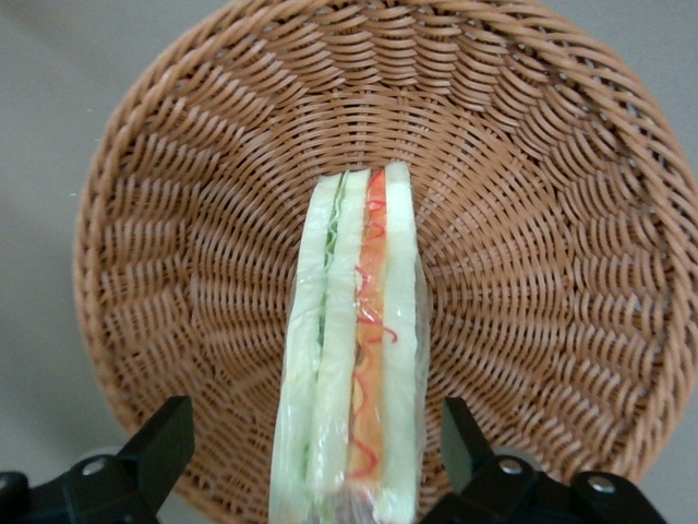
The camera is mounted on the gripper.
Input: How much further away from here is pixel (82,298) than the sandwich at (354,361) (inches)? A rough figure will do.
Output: 3 in
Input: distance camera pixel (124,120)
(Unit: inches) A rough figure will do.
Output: 8 in
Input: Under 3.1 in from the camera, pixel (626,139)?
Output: no
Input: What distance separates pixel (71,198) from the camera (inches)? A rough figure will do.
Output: 10 in
